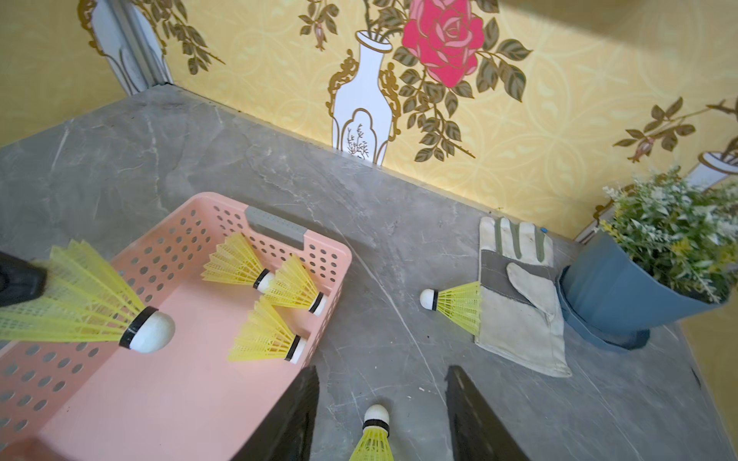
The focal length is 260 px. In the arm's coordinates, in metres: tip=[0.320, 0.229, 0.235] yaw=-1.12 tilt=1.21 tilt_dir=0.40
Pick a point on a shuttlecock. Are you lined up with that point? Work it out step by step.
Shuttlecock: at (457, 301)
Where the gripper would land if lowered vertically: (344, 449)
Error right in the image ~ 0.132 m
Error up in the image ~ 0.144 m
Image right, in the arm's axes = (cos(yaw), sin(yaw)) = (cos(-1.12), sin(-1.12)) = (0.436, -0.900)
Image up, in the arm's axes = (-sin(yaw), cos(yaw)) = (0.900, 0.436)
Move = error right * image right + error up * image up = 0.132 * (0.436, -0.900) + 0.144 * (0.900, 0.436) = (0.187, -0.056) m
Goal = tip + move = (0.320, 0.229) + (0.187, -0.056) = (0.507, 0.173) m
Distance to move = sqrt(0.187**2 + (-0.056)**2) = 0.195 m
Lined up (within 0.02 m)? 0.195 >= 0.02, so no
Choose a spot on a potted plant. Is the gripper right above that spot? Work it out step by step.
Potted plant: at (652, 272)
Where the gripper would land if lowered vertically: (344, 449)
Error right in the image ~ 0.364 m
Error up in the image ~ 0.163 m
Image right, in the arm's axes = (cos(yaw), sin(yaw)) = (cos(-1.12), sin(-1.12)) = (0.436, -0.900)
Image up, in the arm's axes = (-sin(yaw), cos(yaw)) = (0.900, 0.436)
Move = error right * image right + error up * image up = 0.364 * (0.436, -0.900) + 0.163 * (0.900, 0.436) = (0.305, -0.257) m
Goal = tip + move = (0.320, 0.229) + (0.305, -0.257) = (0.625, -0.028) m
Distance to move = sqrt(0.305**2 + (-0.257)**2) = 0.399 m
Lined up (within 0.02 m)? 0.399 >= 0.02, so no
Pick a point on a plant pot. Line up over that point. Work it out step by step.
Plant pot: at (616, 298)
Where the gripper would land if lowered vertically: (344, 449)
Error right in the image ~ 0.334 m
Error up in the image ~ 0.146 m
Image right, in the arm's axes = (cos(yaw), sin(yaw)) = (cos(-1.12), sin(-1.12)) = (0.436, -0.900)
Image up, in the arm's axes = (-sin(yaw), cos(yaw)) = (0.900, 0.436)
Move = error right * image right + error up * image up = 0.334 * (0.436, -0.900) + 0.146 * (0.900, 0.436) = (0.277, -0.237) m
Goal = tip + move = (0.320, 0.229) + (0.277, -0.237) = (0.597, -0.008) m
Distance to move = sqrt(0.277**2 + (-0.237)**2) = 0.365 m
Already lined up (within 0.02 m)? 0.365 >= 0.02, so no
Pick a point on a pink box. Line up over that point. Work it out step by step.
Pink box: at (108, 402)
Where the gripper would land if lowered vertically: (344, 449)
Error right in the image ~ -0.234 m
Error up in the image ~ 0.028 m
Image right, in the arm's axes = (cos(yaw), sin(yaw)) = (cos(-1.12), sin(-1.12)) = (0.436, -0.900)
Image up, in the arm's axes = (-sin(yaw), cos(yaw)) = (0.900, 0.436)
Move = error right * image right + error up * image up = -0.234 * (0.436, -0.900) + 0.028 * (0.900, 0.436) = (-0.077, 0.223) m
Goal = tip + move = (0.320, 0.229) + (-0.077, 0.223) = (0.243, 0.452) m
Distance to move = sqrt((-0.077)**2 + 0.223**2) = 0.236 m
Already lined up (within 0.02 m)? 0.236 >= 0.02, so no
